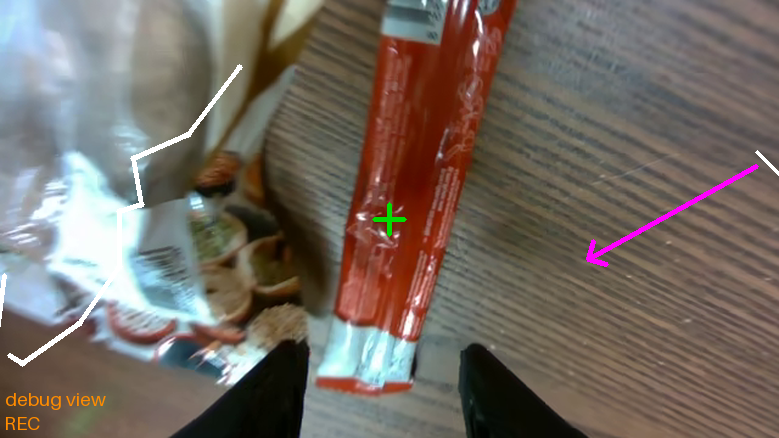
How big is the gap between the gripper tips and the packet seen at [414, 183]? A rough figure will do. 5 cm
